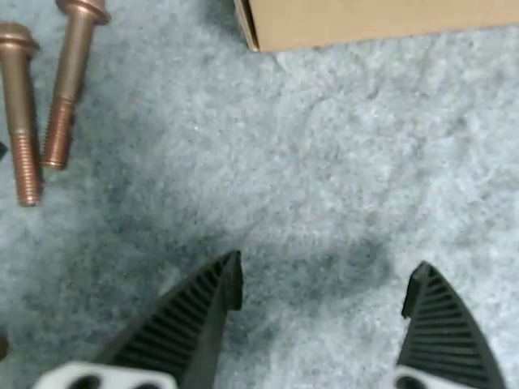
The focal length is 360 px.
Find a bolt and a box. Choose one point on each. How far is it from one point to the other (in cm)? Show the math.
Bolt: pixel (19, 46), depth ≈ 14.7 cm
Box: pixel (274, 24), depth ≈ 13.0 cm
Offset across the image ≈ 10.3 cm
Depth offset = 14.7 - 13.0 = 1.7 cm
Straight-line distance = √(offset across the image² + depth offset²) = √(10.3² + 1.7²) = 10.4 cm
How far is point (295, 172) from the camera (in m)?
0.140
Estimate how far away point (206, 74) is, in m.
0.148
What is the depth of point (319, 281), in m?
0.134
